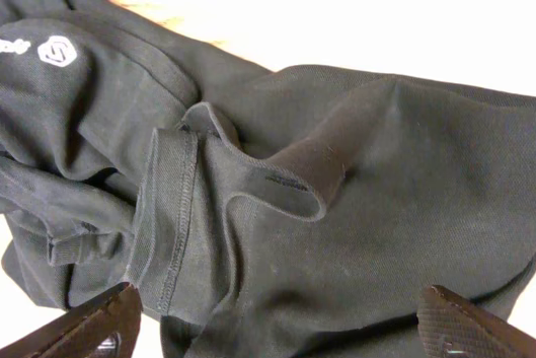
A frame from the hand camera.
EE-frame delta to the white logo located at <57, 52>:
126mm left; 61mm up; 124mm forward.
the black garment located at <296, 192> offset left or right of the fingertips:
8mm right.
the black garment distance from viewpoint:
153mm.
